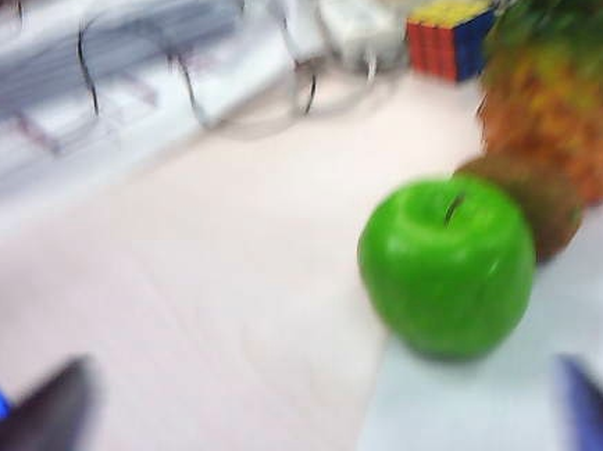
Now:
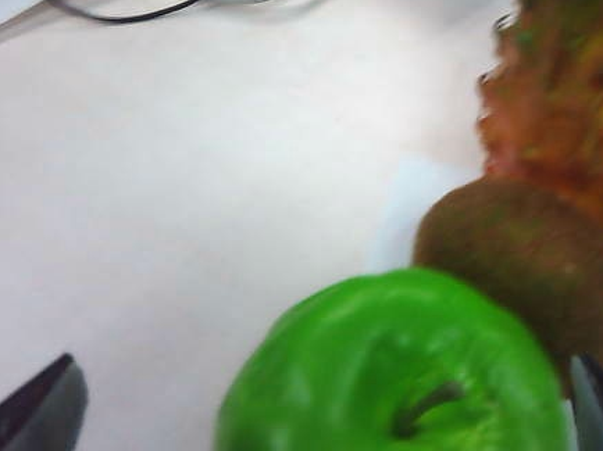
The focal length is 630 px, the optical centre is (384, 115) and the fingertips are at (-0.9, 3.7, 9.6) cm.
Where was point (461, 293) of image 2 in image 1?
[467, 178]
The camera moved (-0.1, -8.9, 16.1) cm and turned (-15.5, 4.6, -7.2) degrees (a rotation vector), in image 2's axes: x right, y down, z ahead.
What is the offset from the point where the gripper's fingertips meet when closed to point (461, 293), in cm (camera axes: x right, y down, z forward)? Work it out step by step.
Match in image 1: (467, 178)
Lens distortion: small
Without the rotation = (467, 178) rotated by (15.5, -4.6, 7.2) degrees = (418, 14)
Disparity in y = 14 - 293 = -279 px
Pixels from centre = 14 - 115 = -101 px
Depth = (focal length · move down - pixels from centre · move ahead) / disparity = (630 · (-8.9) - (-101) · 16.1) / (-279) = (-5607 - (-1626.1)) / (-279) = -3980.9 / (-279) = 14.3 cm
Right of the camera = (x - centre x) · depth / focal length = (461 - 384) · 14.3 / 630 = 1.7 cm
Down from the camera = (y - centre y) · depth / focal length = (293 - 115) · 14.3 / 630 = 4.0 cm
From the fingertips = (right, down, depth) - fingertips = (1.7, 4.0, 14.3) - (-0.9, 3.7, 9.6) = (2.6, 0.3, 4.7) cm
Between the fingers? no
